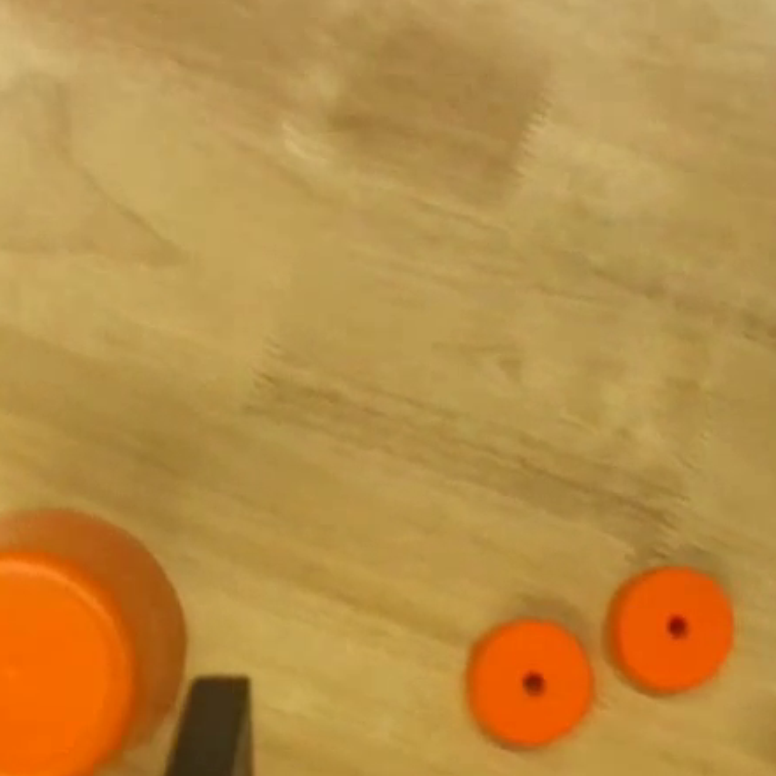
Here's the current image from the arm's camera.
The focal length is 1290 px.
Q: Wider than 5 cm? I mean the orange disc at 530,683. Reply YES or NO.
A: NO
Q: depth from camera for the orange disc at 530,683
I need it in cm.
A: Roughly 38.5 cm from the viewpoint.
